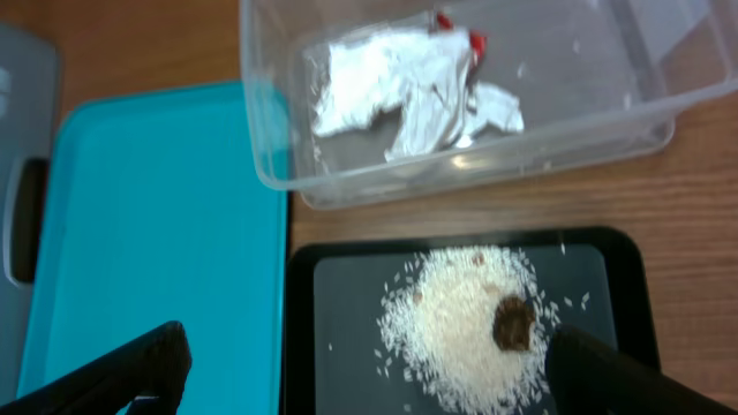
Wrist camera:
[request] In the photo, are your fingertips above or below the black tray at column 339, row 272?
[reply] In the photo, the fingertips are below the black tray at column 339, row 272.
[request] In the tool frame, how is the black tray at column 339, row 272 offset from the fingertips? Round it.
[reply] The fingertips will meet the black tray at column 339, row 272 after a gripper-frame move of 3 cm to the left, 13 cm down and 22 cm forward.
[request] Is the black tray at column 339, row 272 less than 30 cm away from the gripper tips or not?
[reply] yes
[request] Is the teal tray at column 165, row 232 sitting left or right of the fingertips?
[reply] The side of the gripper that the teal tray at column 165, row 232 is on is the left.
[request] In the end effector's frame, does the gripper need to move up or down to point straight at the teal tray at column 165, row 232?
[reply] In the gripper's own frame, the vertical direction toward the teal tray at column 165, row 232 is down.
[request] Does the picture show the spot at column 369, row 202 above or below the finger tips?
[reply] The spot at column 369, row 202 appears above the finger tips in the picture.
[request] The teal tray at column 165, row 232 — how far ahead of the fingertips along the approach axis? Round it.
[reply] Along the tool axis, the teal tray at column 165, row 232 sits beyond the tool tip by 28 cm.
